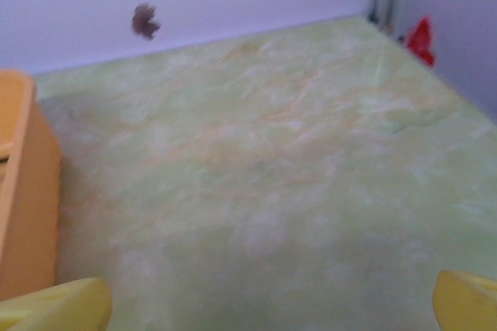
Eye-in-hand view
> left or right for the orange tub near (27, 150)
left
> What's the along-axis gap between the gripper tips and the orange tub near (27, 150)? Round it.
That'd be 10 cm.
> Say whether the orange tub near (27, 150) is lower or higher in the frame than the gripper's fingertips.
In the frame, the orange tub near (27, 150) appears higher than the gripper's fingertips.
